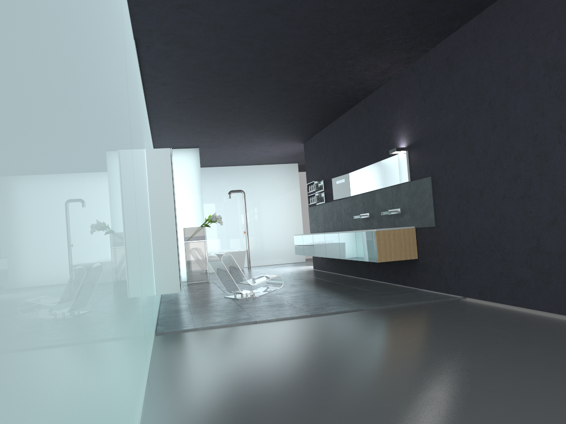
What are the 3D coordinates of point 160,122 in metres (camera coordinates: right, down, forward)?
(-2.69, -2.21, 10.76)

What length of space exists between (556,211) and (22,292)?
5632mm

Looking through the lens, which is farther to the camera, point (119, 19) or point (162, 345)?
point (162, 345)

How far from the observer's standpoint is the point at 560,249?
17.4ft

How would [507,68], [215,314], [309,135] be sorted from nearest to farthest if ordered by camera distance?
[507,68] < [215,314] < [309,135]

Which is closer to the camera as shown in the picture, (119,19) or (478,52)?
(119,19)

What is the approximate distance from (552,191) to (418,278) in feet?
11.2

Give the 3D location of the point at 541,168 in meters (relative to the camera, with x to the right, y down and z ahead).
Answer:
(2.91, -0.61, 5.51)

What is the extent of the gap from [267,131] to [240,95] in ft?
11.0

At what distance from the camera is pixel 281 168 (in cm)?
1851

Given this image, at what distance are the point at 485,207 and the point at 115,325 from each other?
18.2 feet

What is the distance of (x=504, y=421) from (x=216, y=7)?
502 cm

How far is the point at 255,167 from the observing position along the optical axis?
18292 millimetres

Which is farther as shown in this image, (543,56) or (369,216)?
(369,216)

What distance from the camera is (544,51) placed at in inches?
210

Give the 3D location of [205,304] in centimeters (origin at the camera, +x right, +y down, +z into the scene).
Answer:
(-135, 144, 859)

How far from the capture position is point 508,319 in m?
5.45

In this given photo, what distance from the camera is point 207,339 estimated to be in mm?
5674

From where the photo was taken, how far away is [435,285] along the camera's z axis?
7.90m

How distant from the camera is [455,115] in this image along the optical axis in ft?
23.1

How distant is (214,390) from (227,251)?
14022 mm

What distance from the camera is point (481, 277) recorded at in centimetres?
671

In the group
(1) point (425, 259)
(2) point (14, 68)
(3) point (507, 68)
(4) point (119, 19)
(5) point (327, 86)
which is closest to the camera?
(2) point (14, 68)
